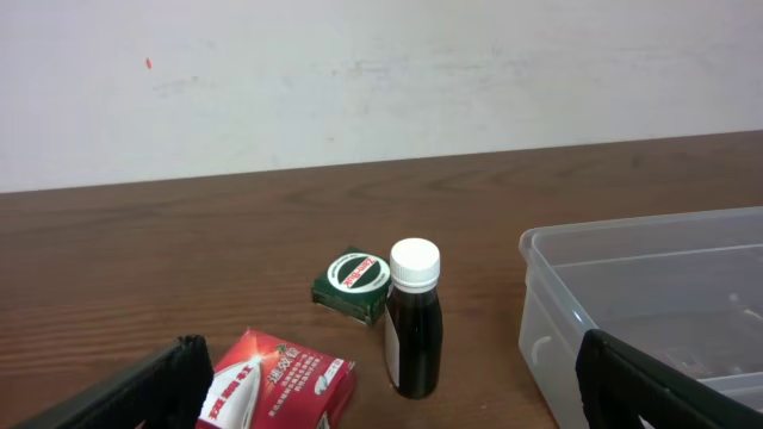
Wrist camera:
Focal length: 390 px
Q: Which way should I jog the tool to line it up with the red box located at 280,381, left or right?
A: Looks like left.
Q: The red box located at 280,381 — depth?
A: About 0.244 metres from the camera.
Q: The red box located at 280,381: how far above or below the gripper axis, as the wrist camera sees it?
A: Approximately 0.130 metres down.
